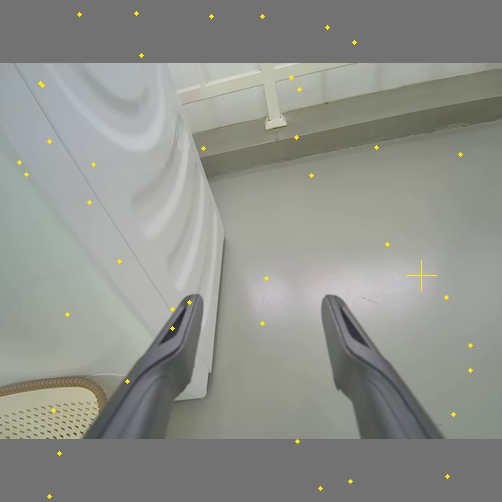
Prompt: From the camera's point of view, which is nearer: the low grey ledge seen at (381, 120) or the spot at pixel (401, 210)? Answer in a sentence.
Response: When the low grey ledge seen at (381, 120) and the spot at pixel (401, 210) are compared by distance to the camera, the closer is the spot at pixel (401, 210).

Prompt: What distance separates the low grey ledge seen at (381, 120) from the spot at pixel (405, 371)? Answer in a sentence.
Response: distance from the low grey ledge seen at (381, 120) to the spot at pixel (405, 371) is roughly 798 mm

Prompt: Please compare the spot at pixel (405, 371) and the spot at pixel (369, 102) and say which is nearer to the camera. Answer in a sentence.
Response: Comparing the spot at pixel (405, 371) and the spot at pixel (369, 102), the smaller distance from the camera belongs to the spot at pixel (405, 371).

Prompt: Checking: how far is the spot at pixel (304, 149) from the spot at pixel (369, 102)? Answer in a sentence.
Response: The 3D distance between the spot at pixel (304, 149) and the spot at pixel (369, 102) comes to 301 mm.

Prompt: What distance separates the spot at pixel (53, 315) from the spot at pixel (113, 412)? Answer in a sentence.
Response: In the real scene, the spot at pixel (53, 315) and the spot at pixel (113, 412) are separated by 294 mm, point to point.

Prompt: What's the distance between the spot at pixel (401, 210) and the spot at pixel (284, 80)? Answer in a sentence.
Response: The vector from the spot at pixel (401, 210) to the spot at pixel (284, 80) has a length of 693 mm.

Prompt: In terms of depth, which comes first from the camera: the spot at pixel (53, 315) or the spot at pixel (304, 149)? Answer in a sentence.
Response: Comparing how far the spot at pixel (53, 315) and the spot at pixel (304, 149) are from the camera, the nearer is the spot at pixel (53, 315).

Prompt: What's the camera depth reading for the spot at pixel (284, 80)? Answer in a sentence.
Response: In this image, the depth of the spot at pixel (284, 80) is roughly 1125 mm.

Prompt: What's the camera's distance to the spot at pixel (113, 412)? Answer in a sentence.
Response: The camera sees the spot at pixel (113, 412) at a depth of 60 mm.

